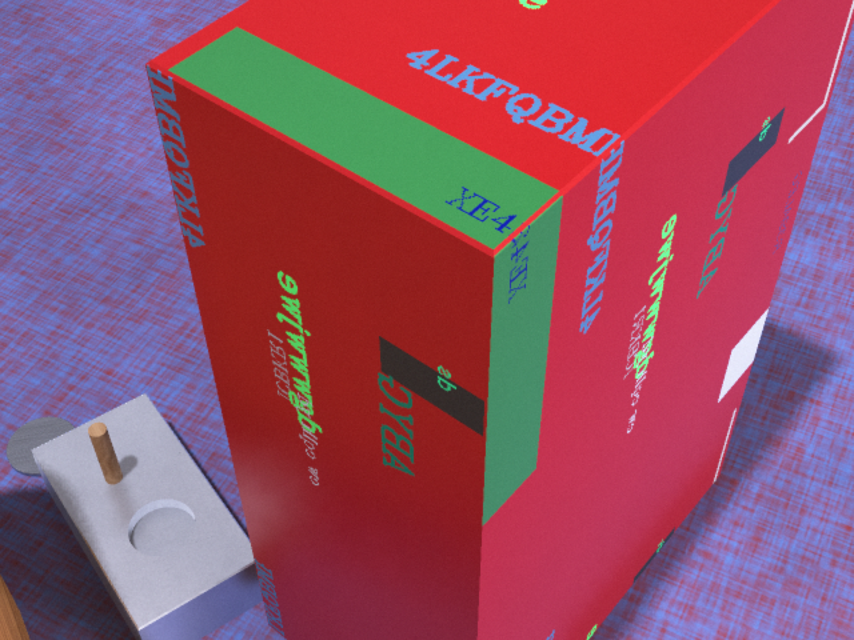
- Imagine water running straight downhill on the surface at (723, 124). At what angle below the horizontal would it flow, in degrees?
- 90 deg
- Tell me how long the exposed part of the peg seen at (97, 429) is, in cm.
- 2.6 centimetres
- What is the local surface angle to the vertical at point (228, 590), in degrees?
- 0 deg
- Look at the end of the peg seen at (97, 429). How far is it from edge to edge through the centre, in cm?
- 0.6 centimetres
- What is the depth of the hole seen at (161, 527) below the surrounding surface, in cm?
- 0.5 centimetres
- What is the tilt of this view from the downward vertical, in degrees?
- 42 deg
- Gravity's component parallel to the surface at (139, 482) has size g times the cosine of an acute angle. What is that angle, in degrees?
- 90 deg
